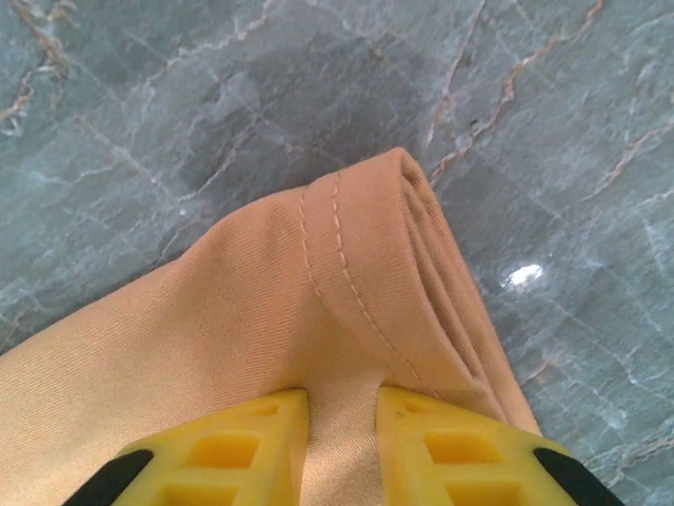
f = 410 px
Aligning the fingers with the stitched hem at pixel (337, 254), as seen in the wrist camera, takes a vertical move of 40mm up.
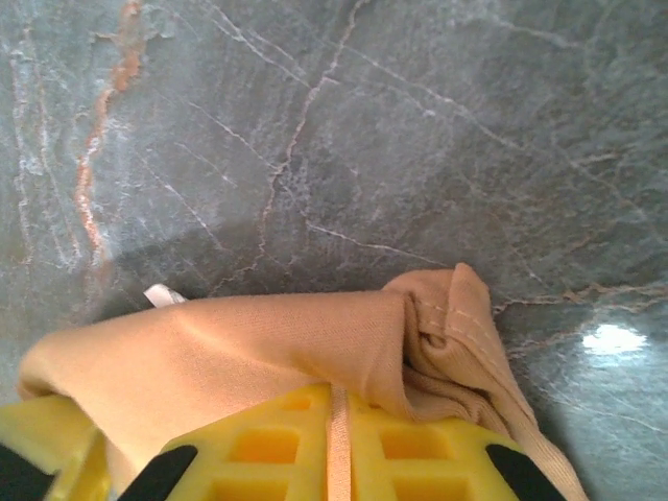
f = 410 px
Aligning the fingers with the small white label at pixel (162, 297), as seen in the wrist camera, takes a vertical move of 4mm up.
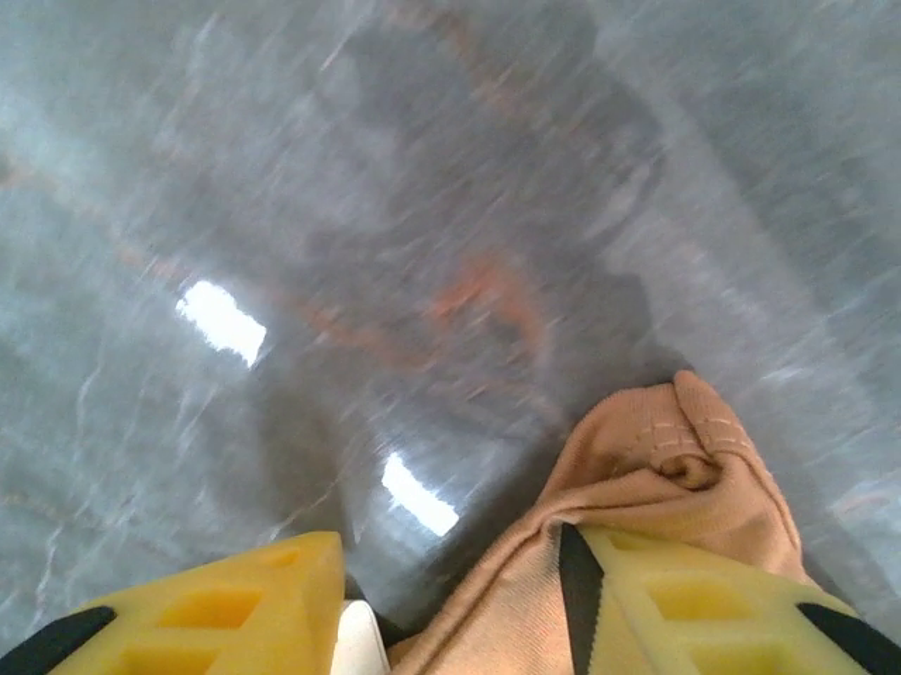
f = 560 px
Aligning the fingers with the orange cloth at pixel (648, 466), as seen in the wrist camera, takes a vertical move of 19mm up.
